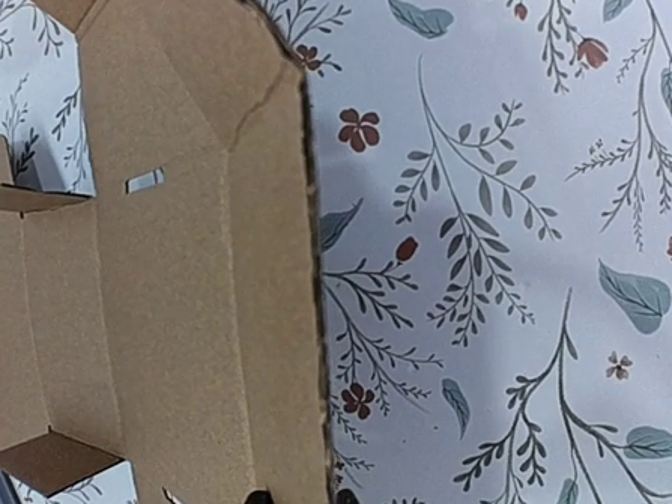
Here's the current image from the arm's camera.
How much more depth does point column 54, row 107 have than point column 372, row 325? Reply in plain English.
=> Looks like 34 mm.
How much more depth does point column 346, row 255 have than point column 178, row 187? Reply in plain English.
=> Looks like 60 mm.
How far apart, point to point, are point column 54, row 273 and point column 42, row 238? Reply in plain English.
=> It comes to 19 mm.
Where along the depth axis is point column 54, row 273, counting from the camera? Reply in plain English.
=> I'd estimate 211 mm.
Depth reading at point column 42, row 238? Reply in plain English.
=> I'd estimate 215 mm.
